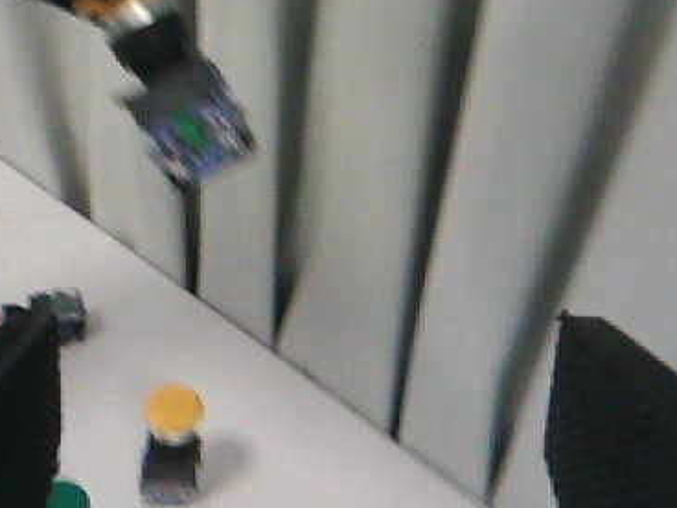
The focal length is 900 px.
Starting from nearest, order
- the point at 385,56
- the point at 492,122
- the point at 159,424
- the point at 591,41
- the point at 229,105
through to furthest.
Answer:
the point at 229,105 → the point at 591,41 → the point at 492,122 → the point at 385,56 → the point at 159,424

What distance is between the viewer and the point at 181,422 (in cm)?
57.8

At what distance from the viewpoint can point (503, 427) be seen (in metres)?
0.638

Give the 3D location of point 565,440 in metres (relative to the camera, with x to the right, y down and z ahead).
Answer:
(0.027, 0.022, 0.114)

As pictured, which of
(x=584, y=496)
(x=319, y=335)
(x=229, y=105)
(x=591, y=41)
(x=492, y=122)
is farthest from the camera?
(x=319, y=335)

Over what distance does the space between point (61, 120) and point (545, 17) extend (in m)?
0.533

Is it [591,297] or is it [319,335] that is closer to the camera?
[591,297]

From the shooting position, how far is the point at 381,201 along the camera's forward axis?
1.943ft

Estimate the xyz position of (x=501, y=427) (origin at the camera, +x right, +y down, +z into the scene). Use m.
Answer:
(0.110, 0.117, 0.637)

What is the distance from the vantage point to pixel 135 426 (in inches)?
26.41

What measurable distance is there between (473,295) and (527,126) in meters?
0.126

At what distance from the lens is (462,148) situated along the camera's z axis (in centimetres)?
51.8

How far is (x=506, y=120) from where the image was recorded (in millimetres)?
491

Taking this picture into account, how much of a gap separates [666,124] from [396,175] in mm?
181

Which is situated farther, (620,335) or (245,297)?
(245,297)

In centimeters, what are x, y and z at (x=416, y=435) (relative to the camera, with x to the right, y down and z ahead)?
(5.7, 13.2, 68.5)

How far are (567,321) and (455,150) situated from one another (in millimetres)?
465

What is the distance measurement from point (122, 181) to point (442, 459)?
35.7cm

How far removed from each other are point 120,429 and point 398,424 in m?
0.205

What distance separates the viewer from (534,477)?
0.621 meters

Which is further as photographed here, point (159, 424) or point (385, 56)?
point (159, 424)

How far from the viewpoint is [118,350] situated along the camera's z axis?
2.389ft

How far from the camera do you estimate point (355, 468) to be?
0.672m
